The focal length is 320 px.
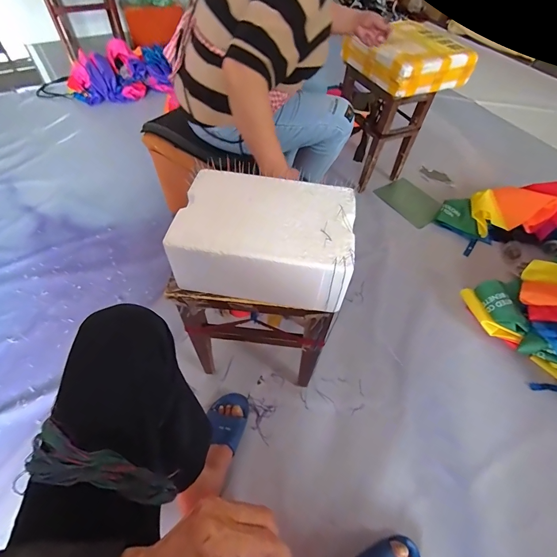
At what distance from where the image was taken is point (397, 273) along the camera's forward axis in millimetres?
1155

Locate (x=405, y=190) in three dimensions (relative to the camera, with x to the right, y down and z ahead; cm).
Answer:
(56.0, -38.8, 141.4)

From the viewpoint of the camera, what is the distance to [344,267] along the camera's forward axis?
1.564ft

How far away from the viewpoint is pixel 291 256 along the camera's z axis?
0.49 m

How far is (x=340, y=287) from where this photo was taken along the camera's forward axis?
0.50 meters

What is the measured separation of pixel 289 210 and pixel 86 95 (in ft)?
6.12

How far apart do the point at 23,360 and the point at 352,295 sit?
1.02 metres

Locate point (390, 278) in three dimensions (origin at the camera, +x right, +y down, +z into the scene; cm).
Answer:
(40.2, -0.1, 115.6)

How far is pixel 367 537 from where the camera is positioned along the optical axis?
0.69m

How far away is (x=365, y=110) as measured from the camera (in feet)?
4.41

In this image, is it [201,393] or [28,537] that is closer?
[28,537]

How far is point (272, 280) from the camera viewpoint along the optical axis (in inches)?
29.04

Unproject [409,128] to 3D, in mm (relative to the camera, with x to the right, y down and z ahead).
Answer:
(502, -575, 1230)

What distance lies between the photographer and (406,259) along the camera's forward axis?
3.837ft

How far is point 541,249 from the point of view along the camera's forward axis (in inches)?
47.58

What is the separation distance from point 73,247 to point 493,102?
2.43m

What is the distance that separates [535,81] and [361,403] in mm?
2180

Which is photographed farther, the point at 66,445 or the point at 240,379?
the point at 240,379

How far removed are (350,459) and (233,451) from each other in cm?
28.6

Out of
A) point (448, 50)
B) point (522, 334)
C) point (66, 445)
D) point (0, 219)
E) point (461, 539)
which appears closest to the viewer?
point (66, 445)

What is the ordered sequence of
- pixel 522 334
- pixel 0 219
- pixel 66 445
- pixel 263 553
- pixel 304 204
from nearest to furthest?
1. pixel 263 553
2. pixel 66 445
3. pixel 304 204
4. pixel 522 334
5. pixel 0 219

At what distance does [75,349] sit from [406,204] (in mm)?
1318
